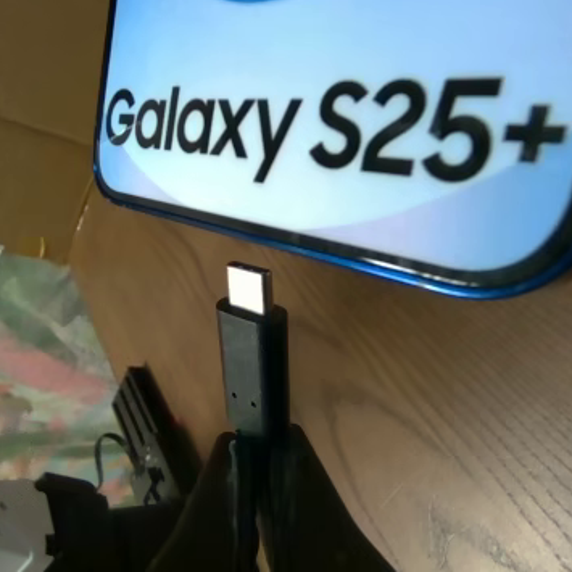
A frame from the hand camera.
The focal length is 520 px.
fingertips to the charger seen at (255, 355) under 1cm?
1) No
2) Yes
1
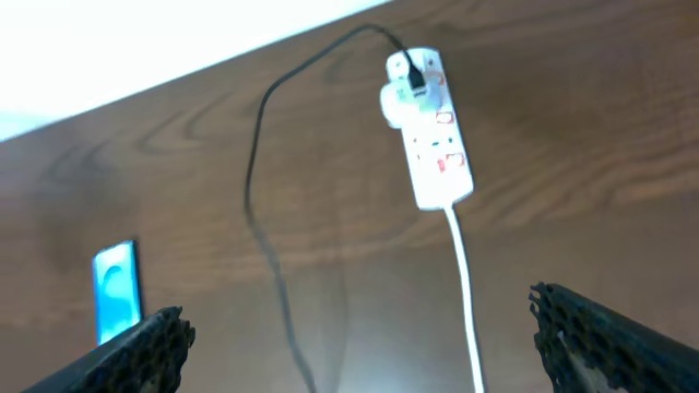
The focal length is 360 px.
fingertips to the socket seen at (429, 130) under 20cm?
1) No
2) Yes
1
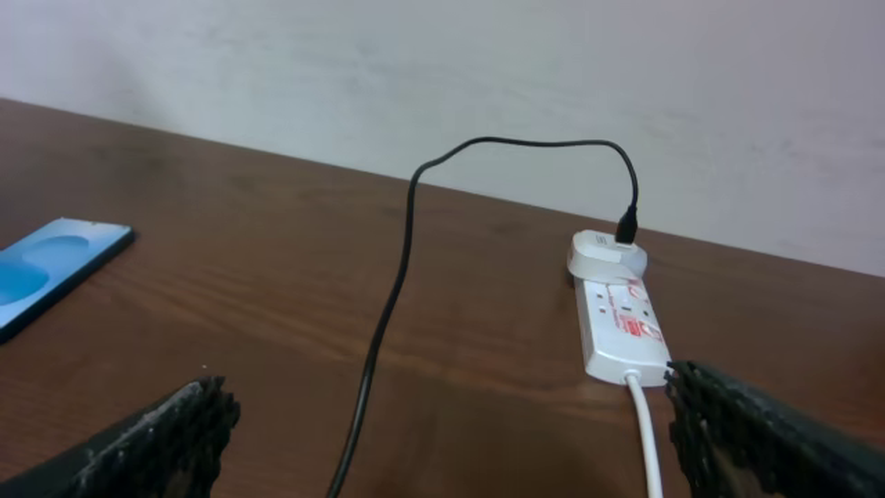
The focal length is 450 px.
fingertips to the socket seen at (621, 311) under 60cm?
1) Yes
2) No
1
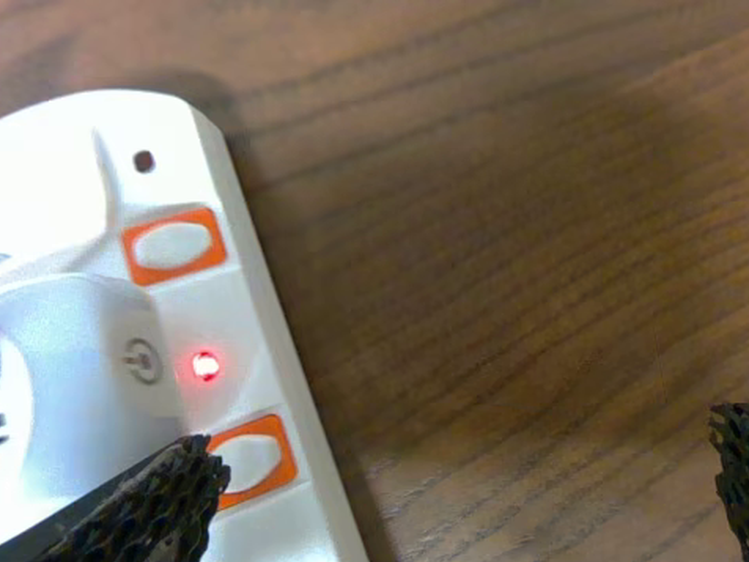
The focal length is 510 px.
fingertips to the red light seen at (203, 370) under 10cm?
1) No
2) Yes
2
